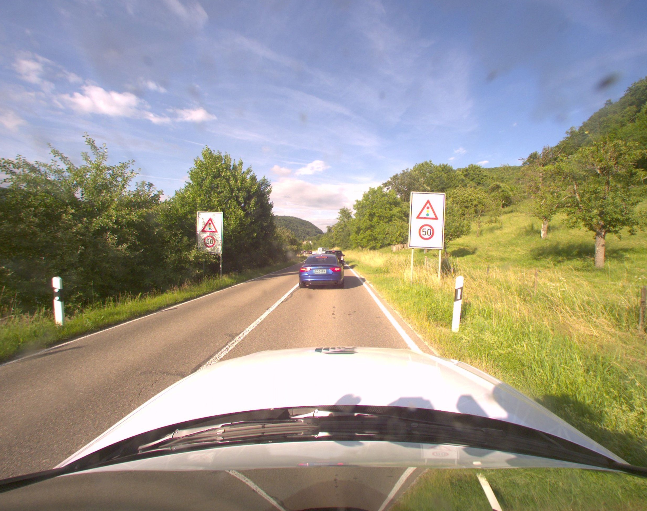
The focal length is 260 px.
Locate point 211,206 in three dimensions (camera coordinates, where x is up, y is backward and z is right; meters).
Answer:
(3.14, -16.76, -7.20)

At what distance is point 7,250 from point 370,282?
12.1m

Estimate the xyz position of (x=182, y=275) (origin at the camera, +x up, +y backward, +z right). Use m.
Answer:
(-0.84, -11.23, -6.03)

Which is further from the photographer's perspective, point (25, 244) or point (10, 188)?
point (10, 188)

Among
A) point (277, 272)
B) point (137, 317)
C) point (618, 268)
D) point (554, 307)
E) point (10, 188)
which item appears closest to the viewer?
point (554, 307)

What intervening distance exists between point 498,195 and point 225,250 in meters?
43.4

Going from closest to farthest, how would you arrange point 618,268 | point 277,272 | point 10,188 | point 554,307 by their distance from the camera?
point 554,307
point 10,188
point 618,268
point 277,272

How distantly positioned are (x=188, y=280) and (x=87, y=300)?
12.4ft

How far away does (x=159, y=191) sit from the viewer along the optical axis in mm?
12130

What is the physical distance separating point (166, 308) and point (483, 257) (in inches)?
806

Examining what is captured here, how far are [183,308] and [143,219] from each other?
6.11 meters

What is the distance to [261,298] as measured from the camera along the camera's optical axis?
826cm

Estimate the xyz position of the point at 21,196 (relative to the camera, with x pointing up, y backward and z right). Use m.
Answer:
(1.83, -8.27, -9.39)

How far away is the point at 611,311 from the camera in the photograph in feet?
16.5

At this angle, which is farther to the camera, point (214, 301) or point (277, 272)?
point (277, 272)

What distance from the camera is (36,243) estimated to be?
8467 millimetres

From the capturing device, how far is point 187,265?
37.9 ft

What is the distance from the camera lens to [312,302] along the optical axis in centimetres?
766

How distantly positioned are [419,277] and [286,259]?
28041 millimetres

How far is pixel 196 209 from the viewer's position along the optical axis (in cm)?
1526

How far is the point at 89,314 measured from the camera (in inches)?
238

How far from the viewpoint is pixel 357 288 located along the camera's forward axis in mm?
10369

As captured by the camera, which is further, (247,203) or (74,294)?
(247,203)
